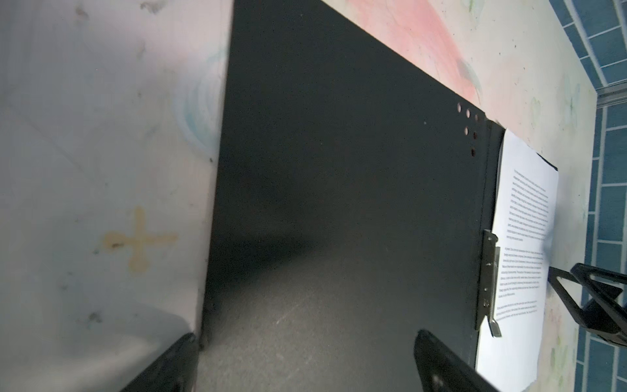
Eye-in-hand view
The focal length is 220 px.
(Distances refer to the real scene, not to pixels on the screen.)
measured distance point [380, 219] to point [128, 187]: 14.1 cm.
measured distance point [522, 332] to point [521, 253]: 10.8 cm.
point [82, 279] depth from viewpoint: 7.7 cm.
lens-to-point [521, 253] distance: 29.6 cm.
